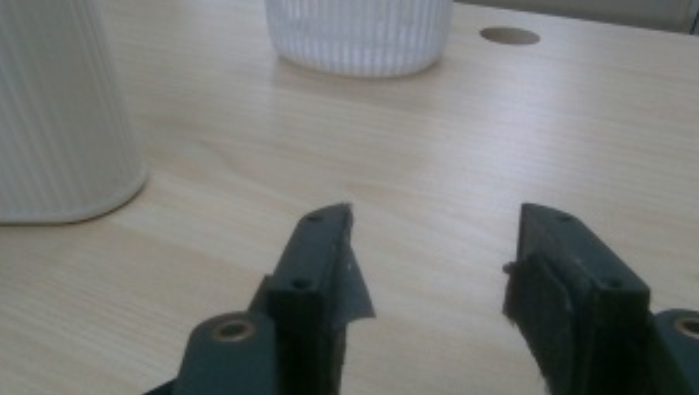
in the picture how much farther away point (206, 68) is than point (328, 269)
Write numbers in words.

Twenty-seven centimetres.

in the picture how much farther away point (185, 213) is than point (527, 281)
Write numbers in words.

Thirteen centimetres.

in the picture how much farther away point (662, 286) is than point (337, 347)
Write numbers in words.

Ten centimetres.

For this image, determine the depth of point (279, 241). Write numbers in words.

Twenty centimetres.

